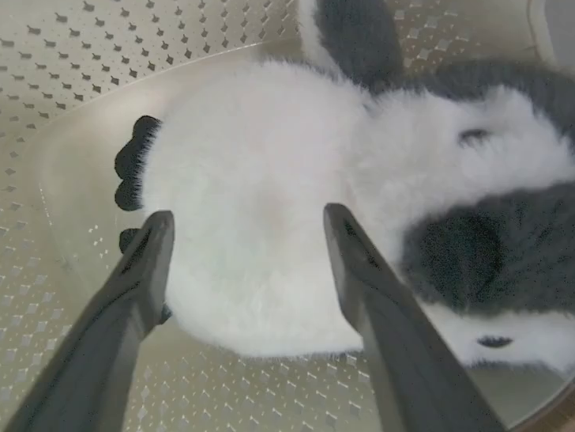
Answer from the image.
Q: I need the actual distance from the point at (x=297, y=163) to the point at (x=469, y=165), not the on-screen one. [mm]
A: 53 millimeters
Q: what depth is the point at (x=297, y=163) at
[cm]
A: 13.6 centimeters
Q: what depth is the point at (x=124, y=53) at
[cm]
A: 21.4 centimeters
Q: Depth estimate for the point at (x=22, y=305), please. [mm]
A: 207 millimeters
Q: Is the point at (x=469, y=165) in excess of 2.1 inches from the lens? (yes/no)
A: Yes
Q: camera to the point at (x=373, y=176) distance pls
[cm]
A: 13.0 centimeters
